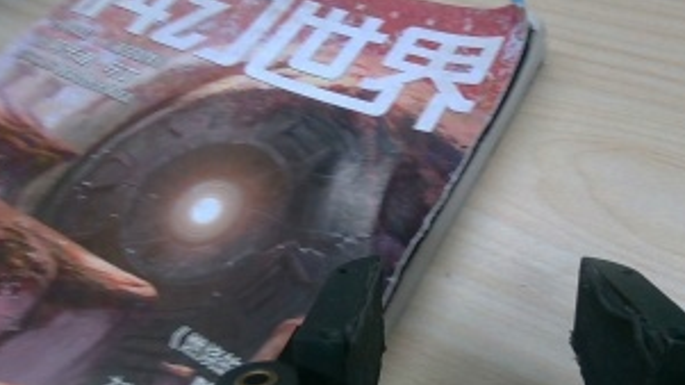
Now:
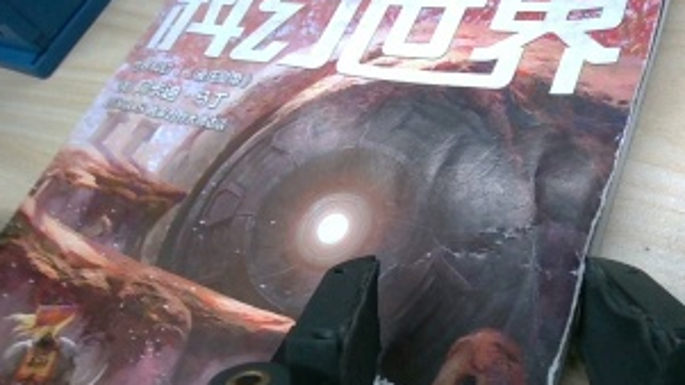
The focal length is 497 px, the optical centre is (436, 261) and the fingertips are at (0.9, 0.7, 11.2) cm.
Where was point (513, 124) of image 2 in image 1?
[378, 148]
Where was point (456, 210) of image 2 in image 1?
[312, 213]
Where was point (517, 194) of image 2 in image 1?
[365, 208]
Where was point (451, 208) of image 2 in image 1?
[309, 210]
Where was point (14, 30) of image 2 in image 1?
out of view
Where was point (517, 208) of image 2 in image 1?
[362, 219]
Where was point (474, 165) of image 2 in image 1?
[337, 177]
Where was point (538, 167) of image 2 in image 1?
[387, 188]
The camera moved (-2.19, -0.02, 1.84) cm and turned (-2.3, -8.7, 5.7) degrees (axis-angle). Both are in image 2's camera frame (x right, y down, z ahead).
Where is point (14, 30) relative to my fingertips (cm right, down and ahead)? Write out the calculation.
In image 1: out of view, so can't triangulate
Depth: about 19.7 cm
Right of the camera: about -16.9 cm
Down from the camera: about -9.2 cm
Offset = (right, down, depth) - fingertips = (-16.9, -9.2, 19.7) - (0.9, 0.7, 11.2) = (-17.8, -9.9, 8.5) cm
Between the fingers? no
